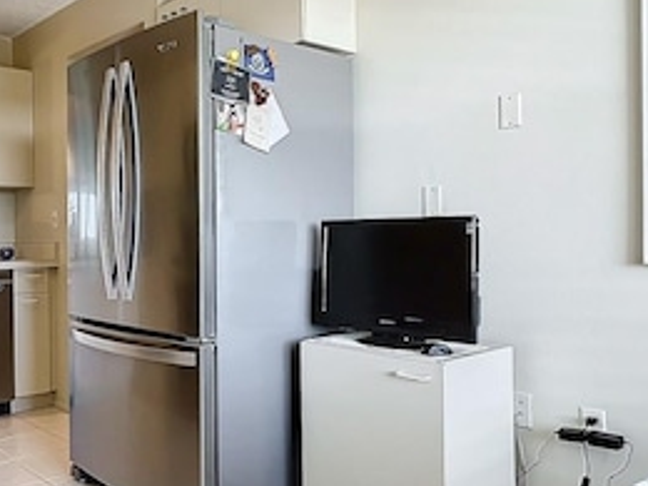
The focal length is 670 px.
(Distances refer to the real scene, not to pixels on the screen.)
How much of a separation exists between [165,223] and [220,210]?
0.73 feet

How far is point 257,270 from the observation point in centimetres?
245

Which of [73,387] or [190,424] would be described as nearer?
[190,424]

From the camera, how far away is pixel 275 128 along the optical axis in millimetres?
2495

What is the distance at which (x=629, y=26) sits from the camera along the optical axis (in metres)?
2.34

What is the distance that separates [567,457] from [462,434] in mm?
464

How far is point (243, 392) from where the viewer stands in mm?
2390

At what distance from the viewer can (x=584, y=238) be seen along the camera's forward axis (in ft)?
7.99

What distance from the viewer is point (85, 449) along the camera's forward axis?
273cm

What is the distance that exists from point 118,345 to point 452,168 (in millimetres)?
1426

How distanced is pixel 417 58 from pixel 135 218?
4.05 feet

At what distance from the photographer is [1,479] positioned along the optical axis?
8.99 feet

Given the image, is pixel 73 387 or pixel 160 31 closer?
pixel 160 31

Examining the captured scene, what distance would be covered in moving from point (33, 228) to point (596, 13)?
10.8 feet

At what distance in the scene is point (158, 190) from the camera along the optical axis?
2.38 meters

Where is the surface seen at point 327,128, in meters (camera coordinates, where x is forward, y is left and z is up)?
(2.74, 0.02, 0.46)

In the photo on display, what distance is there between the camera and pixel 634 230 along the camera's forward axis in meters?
2.35

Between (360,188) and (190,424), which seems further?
(360,188)

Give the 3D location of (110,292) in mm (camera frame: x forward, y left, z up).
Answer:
(2566, 862, -203)

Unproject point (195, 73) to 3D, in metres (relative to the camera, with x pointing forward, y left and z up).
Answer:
(2.25, 0.45, 0.58)

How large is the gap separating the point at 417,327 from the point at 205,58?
1150 mm
